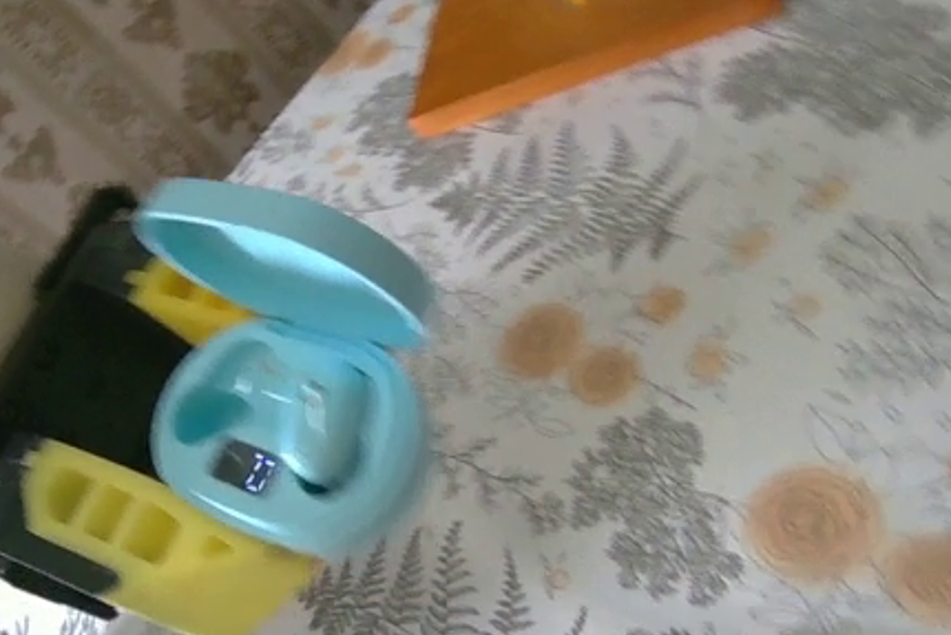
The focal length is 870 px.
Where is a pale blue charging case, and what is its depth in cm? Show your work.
Pixel: (343, 295)
Edges: (279, 544), (283, 193)
Apparent span = √((283 − 279)² + (544 − 193)²) = 351 px
True span ≈ 5.9 cm
Depth = focal length × true span ÷ apparent span = 870 × 5.9 ÷ 351 = 14.6 cm
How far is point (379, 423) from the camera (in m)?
0.15
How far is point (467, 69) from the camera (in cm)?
51.4
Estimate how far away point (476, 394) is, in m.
0.41
